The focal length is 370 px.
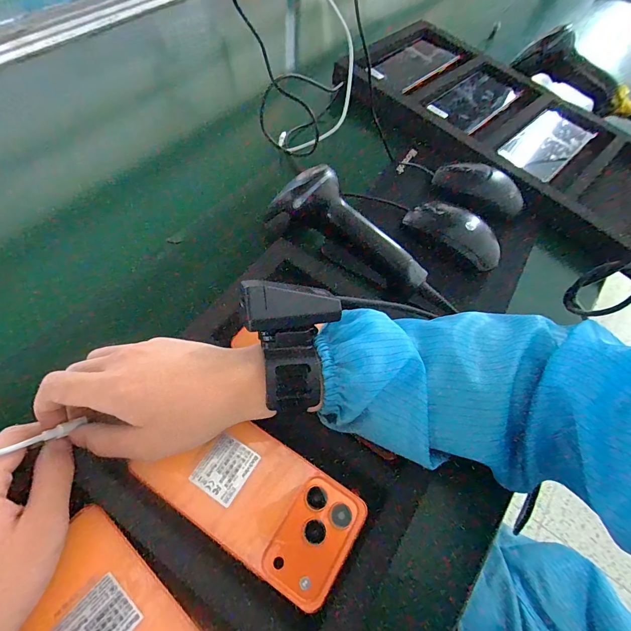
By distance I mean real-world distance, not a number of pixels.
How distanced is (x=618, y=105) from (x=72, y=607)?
0.851m

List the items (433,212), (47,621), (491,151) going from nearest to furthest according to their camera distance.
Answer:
(47,621) → (433,212) → (491,151)

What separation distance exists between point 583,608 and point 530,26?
122.0 centimetres

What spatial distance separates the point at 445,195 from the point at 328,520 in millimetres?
367

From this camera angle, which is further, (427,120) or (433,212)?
(427,120)

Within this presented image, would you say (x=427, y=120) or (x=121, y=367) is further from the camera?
(x=427, y=120)

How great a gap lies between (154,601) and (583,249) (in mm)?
513

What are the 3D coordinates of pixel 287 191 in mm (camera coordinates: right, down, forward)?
(-27, -118, 355)

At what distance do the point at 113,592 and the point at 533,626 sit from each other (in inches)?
14.55

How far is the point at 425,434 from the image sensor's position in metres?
0.241

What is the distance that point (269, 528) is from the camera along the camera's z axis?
0.257 meters

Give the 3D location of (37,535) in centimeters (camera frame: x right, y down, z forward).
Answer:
(-15.3, 12.1, 20.5)

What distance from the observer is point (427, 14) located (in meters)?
2.114

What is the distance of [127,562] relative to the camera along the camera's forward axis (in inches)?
9.33

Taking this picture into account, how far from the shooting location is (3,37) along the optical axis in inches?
21.44

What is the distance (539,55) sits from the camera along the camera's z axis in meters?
0.574

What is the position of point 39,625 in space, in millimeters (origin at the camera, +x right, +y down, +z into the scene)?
(-161, 181, 217)

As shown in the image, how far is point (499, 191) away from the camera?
0.432 metres

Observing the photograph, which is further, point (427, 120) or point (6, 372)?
point (6, 372)

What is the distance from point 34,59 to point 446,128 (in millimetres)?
601

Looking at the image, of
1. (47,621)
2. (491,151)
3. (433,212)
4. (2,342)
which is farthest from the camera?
(2,342)

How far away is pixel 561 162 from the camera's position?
481mm

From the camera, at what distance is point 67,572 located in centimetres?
23.3
